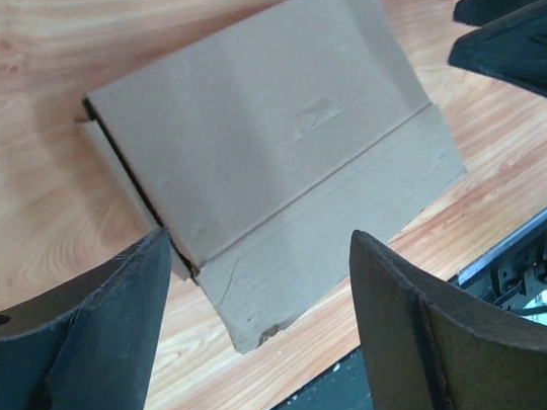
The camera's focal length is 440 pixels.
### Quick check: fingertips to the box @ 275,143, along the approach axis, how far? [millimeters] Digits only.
71

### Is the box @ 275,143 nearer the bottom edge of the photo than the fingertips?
no

